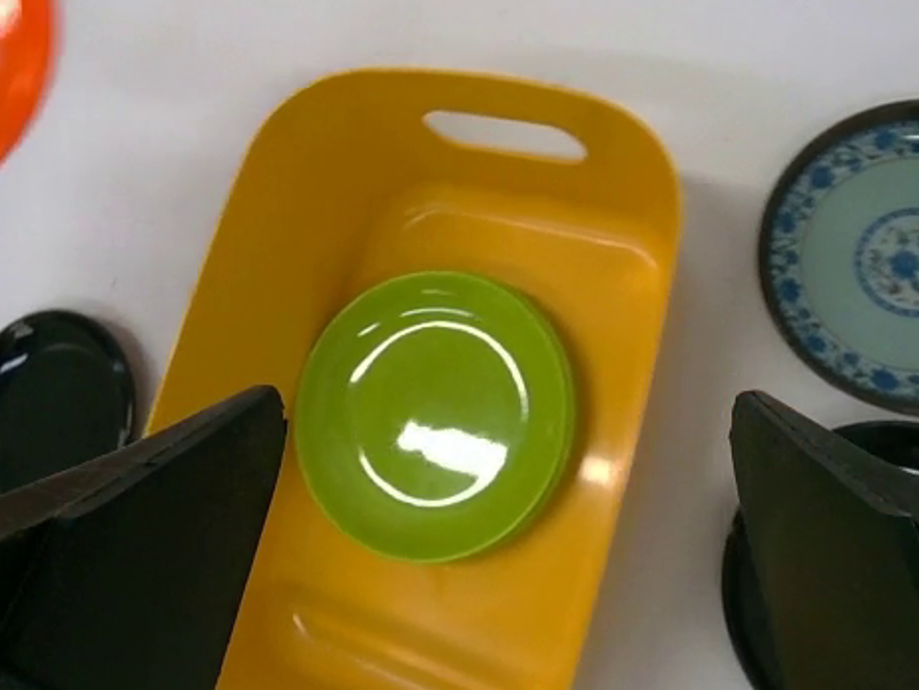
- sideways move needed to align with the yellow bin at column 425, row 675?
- Left by 5.0 cm.
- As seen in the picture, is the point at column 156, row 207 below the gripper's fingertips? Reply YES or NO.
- NO.
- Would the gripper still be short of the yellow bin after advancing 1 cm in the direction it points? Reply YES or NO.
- YES.
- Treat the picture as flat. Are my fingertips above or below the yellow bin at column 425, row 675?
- Above.
